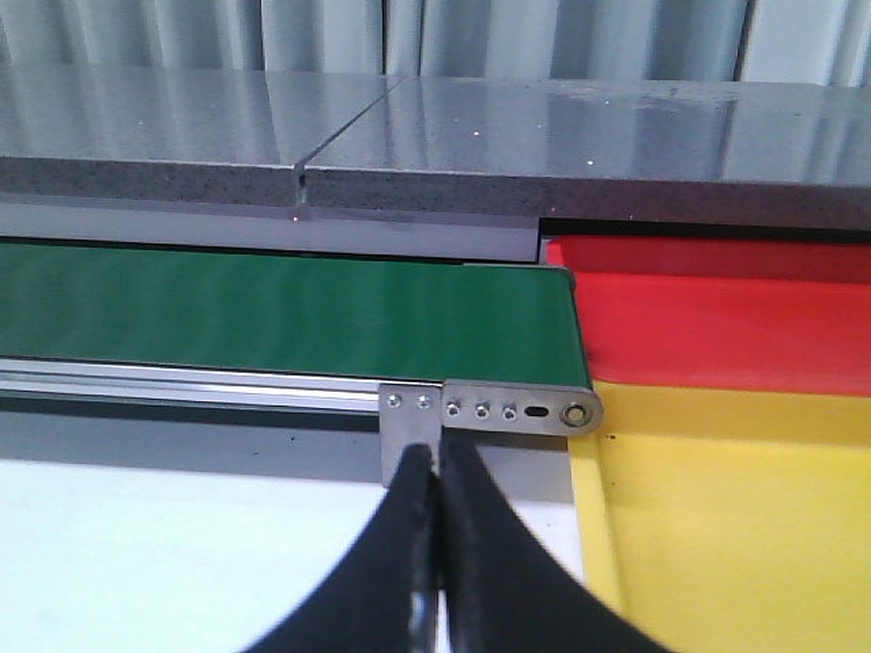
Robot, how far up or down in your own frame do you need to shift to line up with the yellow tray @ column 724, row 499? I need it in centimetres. Down 15.1 centimeters
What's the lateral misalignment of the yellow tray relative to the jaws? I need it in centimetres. Right 15.2 centimeters
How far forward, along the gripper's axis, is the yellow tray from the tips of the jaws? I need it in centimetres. 20.6 centimeters
